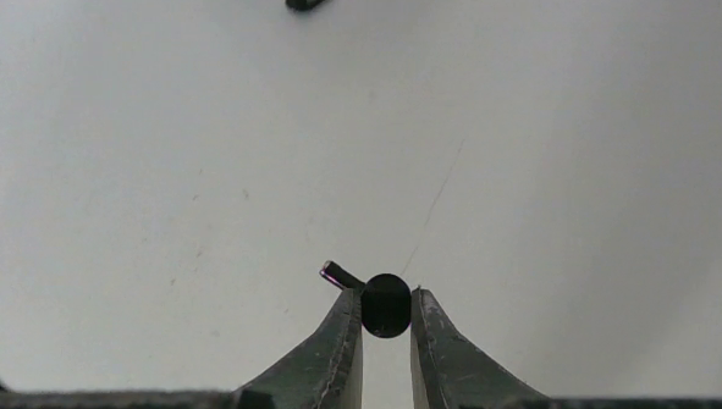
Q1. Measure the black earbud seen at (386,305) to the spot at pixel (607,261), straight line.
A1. Straight line: 223 millimeters.

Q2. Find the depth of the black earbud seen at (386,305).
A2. Roughly 143 millimeters from the viewpoint.

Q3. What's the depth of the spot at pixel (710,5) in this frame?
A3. That's 297 millimeters.

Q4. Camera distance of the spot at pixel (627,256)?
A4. 310 millimeters from the camera.

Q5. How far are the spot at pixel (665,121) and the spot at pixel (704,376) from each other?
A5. Best guess: 157 millimeters.

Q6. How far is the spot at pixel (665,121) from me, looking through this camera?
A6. It's about 304 millimeters away.

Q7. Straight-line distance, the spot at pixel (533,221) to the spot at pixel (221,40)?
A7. It's about 238 millimeters.

